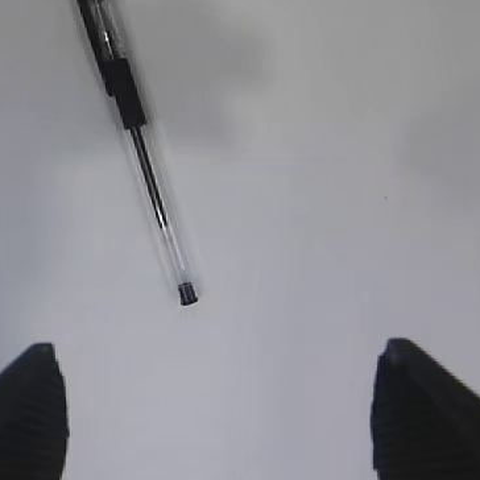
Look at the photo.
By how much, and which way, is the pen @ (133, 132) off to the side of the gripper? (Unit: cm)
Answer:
3.3 cm left.
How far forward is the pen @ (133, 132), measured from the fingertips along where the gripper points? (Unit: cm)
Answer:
17.8 cm.
